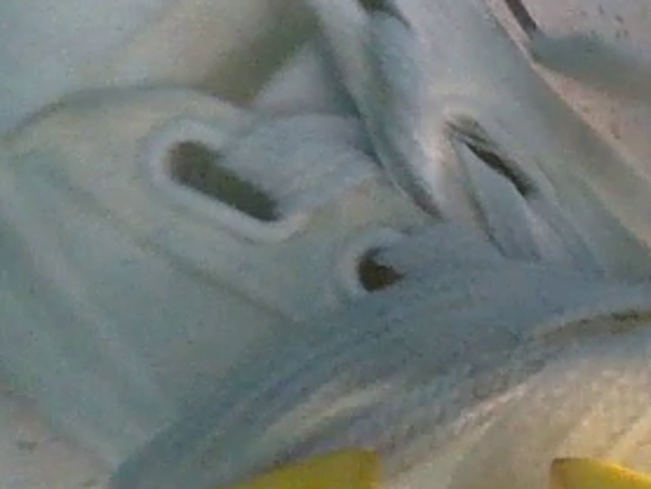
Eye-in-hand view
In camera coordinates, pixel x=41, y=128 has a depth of thirteen centimetres.
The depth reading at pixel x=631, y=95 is twenty-one centimetres.
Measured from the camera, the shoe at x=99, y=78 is thirteen centimetres away.
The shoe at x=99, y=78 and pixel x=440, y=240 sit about five centimetres from each other.
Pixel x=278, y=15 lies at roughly thirteen centimetres from the camera.
